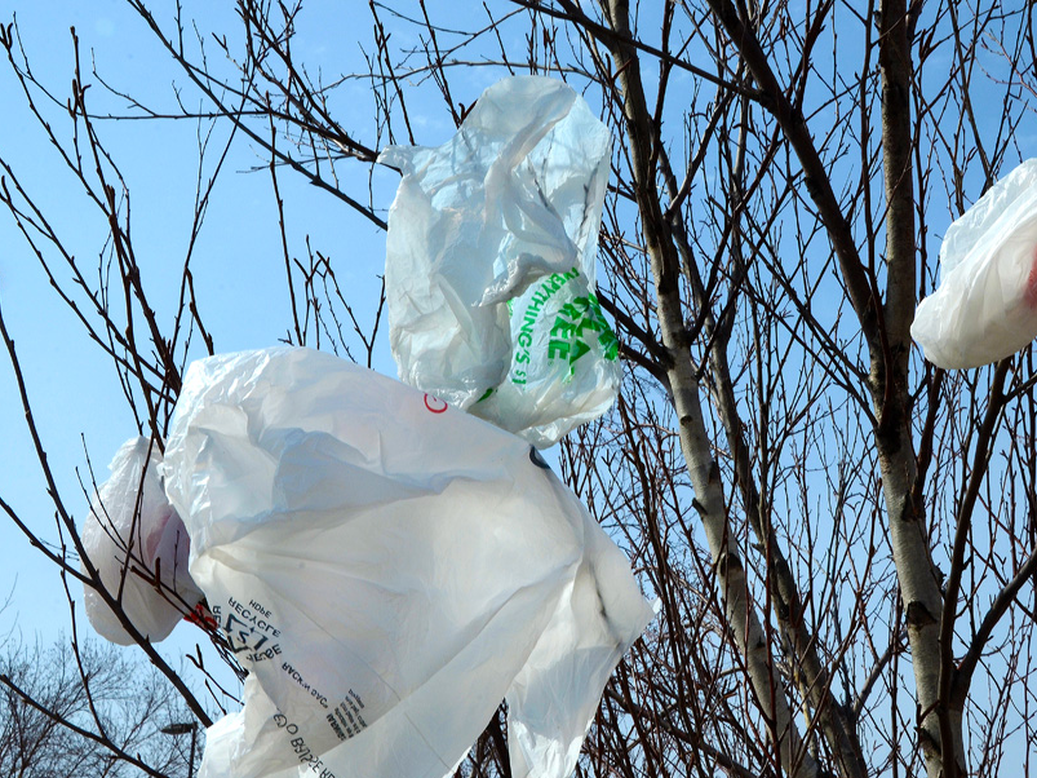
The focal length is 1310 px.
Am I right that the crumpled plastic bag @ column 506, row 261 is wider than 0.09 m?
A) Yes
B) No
A
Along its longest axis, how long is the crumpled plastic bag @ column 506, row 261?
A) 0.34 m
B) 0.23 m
A
